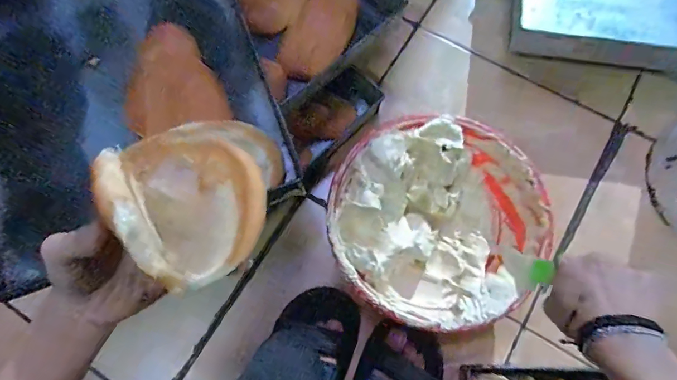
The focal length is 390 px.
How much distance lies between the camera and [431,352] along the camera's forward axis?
543 mm

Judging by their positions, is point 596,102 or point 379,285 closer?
point 379,285

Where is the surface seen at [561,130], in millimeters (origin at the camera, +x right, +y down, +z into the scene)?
(397, -107, 690)

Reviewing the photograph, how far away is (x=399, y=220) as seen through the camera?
587 mm

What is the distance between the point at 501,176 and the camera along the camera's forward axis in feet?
1.90

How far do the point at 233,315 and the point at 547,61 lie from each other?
26.86 inches

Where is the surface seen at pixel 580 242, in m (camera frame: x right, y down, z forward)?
(0.390, 0.085, 0.624)

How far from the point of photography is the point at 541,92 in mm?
697

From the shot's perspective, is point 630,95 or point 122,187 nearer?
point 122,187

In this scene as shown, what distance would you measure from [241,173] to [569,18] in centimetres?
67.3

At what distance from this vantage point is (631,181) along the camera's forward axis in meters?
0.64

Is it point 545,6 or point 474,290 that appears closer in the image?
point 474,290

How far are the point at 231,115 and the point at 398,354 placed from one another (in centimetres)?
42.1

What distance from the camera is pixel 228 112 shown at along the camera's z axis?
1.902 feet

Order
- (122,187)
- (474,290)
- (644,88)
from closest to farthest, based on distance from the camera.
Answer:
1. (122,187)
2. (474,290)
3. (644,88)

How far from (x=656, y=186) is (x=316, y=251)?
55.6cm

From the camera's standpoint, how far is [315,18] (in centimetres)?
67.1

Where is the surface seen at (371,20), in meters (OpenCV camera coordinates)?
(0.056, -0.285, 0.650)

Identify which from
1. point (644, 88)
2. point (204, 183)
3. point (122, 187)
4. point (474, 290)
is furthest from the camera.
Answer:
point (644, 88)

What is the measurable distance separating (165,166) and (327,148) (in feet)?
1.23

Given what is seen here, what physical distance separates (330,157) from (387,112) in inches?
4.91

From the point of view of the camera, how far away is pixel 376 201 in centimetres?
54.9

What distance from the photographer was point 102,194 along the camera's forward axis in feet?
0.74
